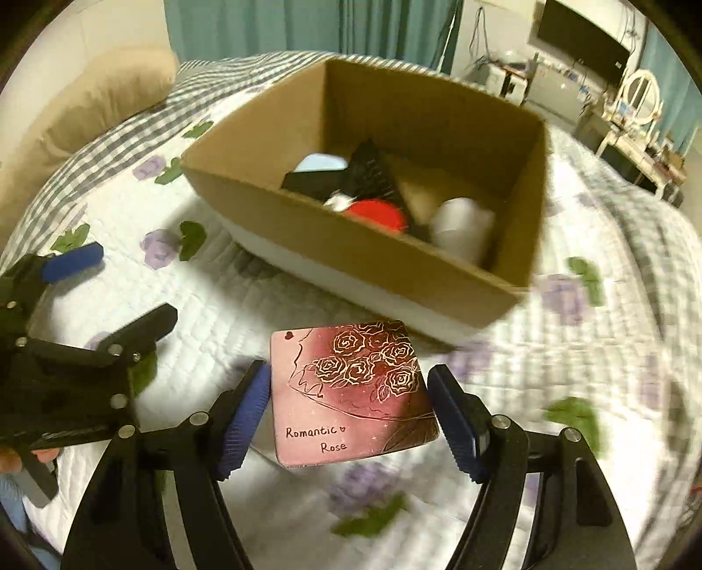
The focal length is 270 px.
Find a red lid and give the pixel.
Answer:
[375,215]

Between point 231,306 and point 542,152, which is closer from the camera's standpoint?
point 542,152

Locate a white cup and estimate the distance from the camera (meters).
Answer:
(461,224), 0.181 meters

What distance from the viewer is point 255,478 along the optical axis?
141 millimetres

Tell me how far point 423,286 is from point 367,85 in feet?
0.715

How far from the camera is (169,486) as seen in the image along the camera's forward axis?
114 millimetres

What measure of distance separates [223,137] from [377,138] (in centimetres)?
16.8

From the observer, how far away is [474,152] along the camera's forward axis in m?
0.215

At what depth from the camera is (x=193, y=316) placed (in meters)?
0.188

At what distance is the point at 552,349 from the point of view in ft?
0.501

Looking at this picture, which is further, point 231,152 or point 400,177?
point 400,177

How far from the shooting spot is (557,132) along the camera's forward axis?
35.0 cm

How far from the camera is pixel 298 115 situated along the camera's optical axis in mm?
212

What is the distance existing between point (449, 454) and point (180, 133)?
433 mm

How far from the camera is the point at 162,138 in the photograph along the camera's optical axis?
23.2cm

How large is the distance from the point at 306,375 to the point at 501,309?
0.292 ft

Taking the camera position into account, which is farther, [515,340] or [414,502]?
[515,340]

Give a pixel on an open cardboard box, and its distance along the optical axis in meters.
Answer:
(439, 263), 0.100 meters

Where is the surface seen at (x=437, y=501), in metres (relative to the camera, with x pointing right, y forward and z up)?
(0.045, 0.105, -0.108)

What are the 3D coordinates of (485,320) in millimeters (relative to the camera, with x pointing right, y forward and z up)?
(63, 116, -12)

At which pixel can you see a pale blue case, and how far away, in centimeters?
(318, 163), 24.5 centimeters
